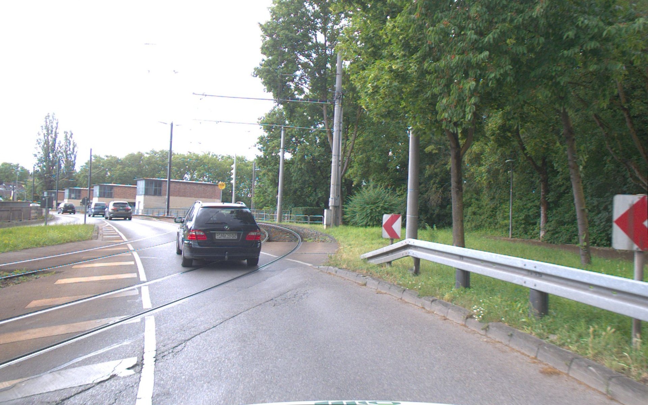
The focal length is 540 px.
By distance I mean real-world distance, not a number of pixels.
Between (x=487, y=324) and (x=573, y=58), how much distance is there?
5.49 m

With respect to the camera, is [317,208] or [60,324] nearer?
[60,324]

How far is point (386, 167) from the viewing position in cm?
4287

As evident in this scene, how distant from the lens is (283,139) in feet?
145

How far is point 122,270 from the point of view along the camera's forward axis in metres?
11.7

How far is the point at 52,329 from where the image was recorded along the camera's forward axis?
21.0ft

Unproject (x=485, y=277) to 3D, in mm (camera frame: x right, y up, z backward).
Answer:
(2403, -1147, -8406)

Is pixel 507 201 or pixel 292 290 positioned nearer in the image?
pixel 292 290

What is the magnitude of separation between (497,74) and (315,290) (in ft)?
15.2

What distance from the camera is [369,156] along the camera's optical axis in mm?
41440

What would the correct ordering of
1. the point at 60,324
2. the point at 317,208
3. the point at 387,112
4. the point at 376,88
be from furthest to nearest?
the point at 317,208 → the point at 387,112 → the point at 376,88 → the point at 60,324

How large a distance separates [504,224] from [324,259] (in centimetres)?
2082

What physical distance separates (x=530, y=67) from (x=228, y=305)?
7.00 meters

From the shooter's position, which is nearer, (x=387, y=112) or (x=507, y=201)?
(x=387, y=112)

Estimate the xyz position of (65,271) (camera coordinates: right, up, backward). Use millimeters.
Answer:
(-5517, -1446, -11388)

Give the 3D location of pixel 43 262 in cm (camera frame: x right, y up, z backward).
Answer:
(-689, -145, -1313)

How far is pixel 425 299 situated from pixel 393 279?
5.59 ft

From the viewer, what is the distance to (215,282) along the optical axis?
33.3 ft

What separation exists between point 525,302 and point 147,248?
1308 cm

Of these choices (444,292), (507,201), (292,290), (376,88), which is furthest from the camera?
(507,201)

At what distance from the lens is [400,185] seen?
4072cm

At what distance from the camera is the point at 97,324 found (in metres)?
6.70

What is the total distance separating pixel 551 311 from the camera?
6061 millimetres
